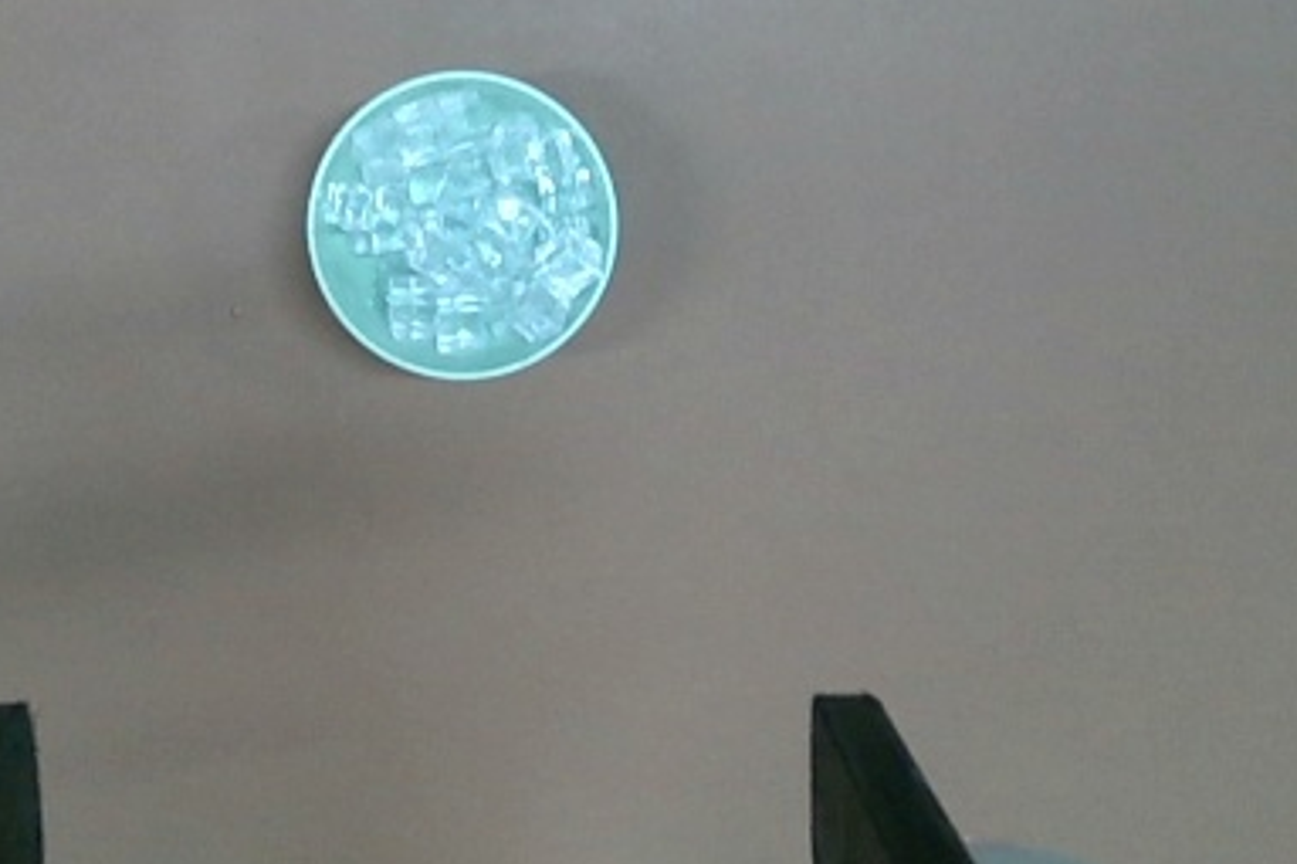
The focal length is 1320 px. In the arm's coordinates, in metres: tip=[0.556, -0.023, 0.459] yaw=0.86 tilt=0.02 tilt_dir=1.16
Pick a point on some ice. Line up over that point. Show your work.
Ice: at (469, 218)
Where the gripper would land: (460, 275)
Offset right in the picture ≈ 0.005 m
Offset up in the picture ≈ 0.025 m
Picture right, in the arm's axes = (cos(yaw), sin(yaw)) = (cos(0.86), sin(0.86)) = (0.652, 0.758)
Picture up, in the arm's axes = (-sin(yaw), cos(yaw)) = (-0.758, 0.652)
Move = offset right * picture right + offset up * picture up = 0.005 * (0.652, 0.758) + 0.025 * (-0.758, 0.652) = (-0.016, 0.020) m
Target = tip + move = (0.556, -0.023) + (-0.016, 0.020) = (0.540, -0.003) m
Length of the move = sqrt((-0.016)^2 + 0.020^2) = 0.026 m
Already lined up (within 0.02 m)? 0.026 >= 0.02, so no
